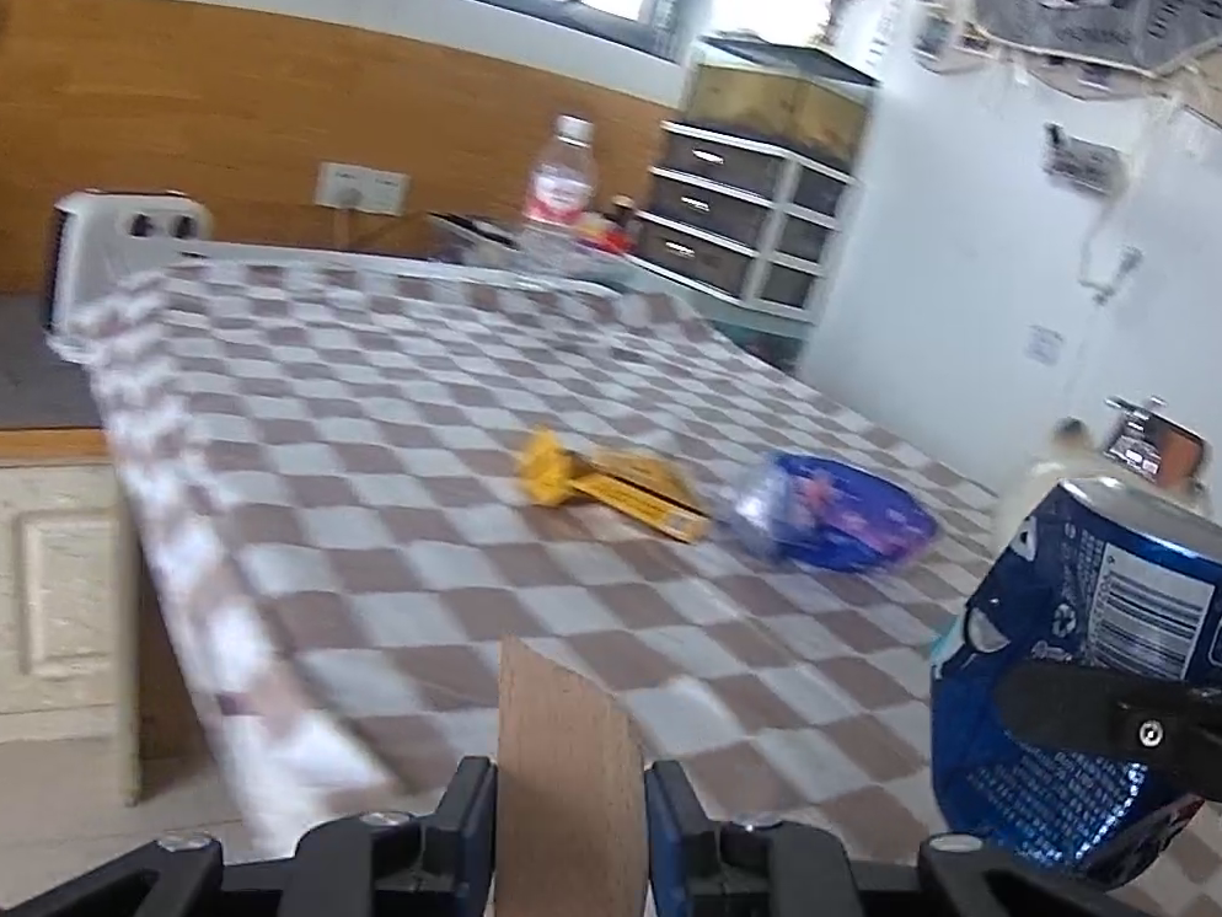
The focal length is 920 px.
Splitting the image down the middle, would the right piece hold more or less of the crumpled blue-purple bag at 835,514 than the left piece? more
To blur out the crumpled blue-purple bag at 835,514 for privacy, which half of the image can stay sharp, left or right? left
